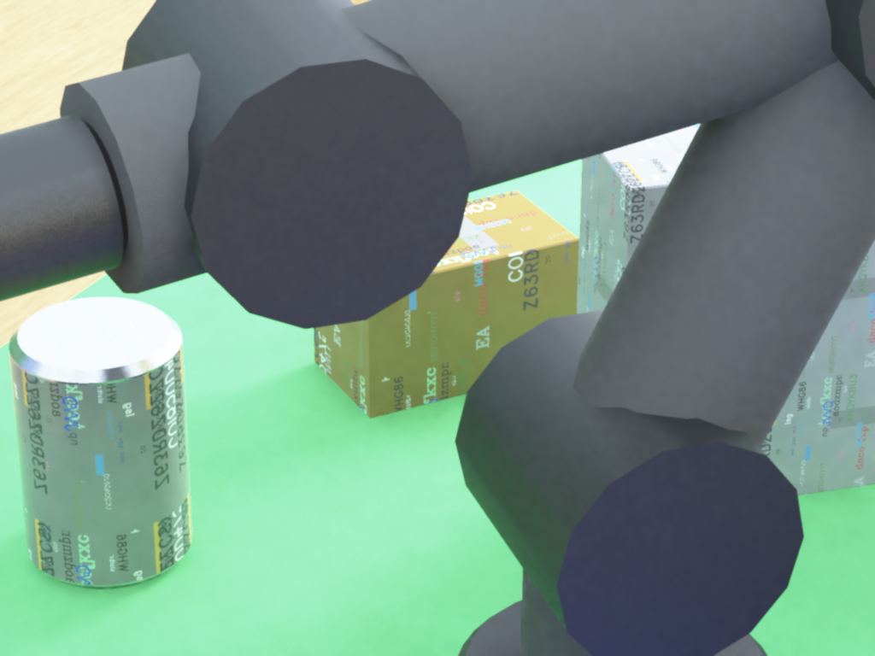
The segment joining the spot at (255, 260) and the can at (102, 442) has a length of 251mm.
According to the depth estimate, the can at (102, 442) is 1046mm from the camera.
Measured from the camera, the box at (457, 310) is 1212mm away.
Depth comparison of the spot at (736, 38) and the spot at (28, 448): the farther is the spot at (28, 448).
